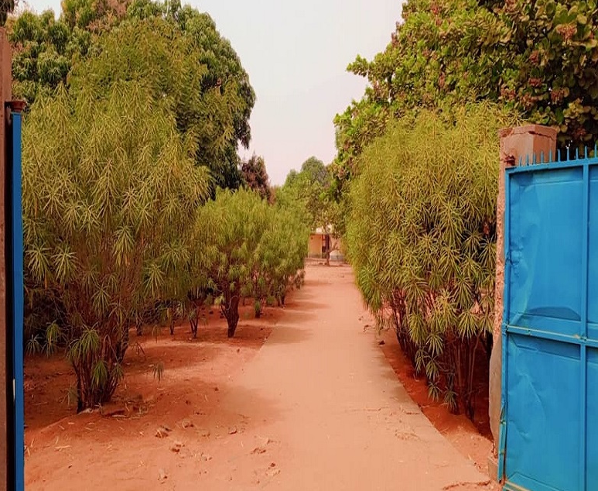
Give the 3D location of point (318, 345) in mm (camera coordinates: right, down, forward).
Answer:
(405, 2080, 10759)

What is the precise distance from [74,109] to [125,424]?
150 inches

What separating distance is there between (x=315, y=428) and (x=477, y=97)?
539 cm

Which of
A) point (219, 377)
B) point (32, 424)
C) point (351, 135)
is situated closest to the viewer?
point (32, 424)

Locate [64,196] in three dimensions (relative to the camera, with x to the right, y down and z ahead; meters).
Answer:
(-2.37, -0.50, 5.19)

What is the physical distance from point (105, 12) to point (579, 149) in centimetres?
1389

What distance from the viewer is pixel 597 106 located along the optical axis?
617 centimetres

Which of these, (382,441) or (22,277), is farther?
(382,441)

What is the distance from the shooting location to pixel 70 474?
4.41 m

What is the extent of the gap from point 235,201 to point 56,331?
21.7ft

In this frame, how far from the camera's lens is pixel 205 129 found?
11.2 meters

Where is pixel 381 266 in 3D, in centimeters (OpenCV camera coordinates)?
(104, 27, 649)

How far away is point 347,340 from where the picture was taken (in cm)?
1135

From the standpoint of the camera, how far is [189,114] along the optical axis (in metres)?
11.1

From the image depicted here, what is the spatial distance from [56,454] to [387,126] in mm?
7517

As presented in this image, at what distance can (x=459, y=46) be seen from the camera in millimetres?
6849

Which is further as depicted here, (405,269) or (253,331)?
(253,331)

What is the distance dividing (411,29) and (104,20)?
9.08m

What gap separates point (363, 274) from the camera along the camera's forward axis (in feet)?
25.0

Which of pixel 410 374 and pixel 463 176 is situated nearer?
pixel 463 176

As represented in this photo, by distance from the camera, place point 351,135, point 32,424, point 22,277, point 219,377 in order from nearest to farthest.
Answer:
point 22,277, point 32,424, point 219,377, point 351,135

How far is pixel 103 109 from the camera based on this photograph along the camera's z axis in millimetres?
6573

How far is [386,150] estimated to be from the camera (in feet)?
23.1
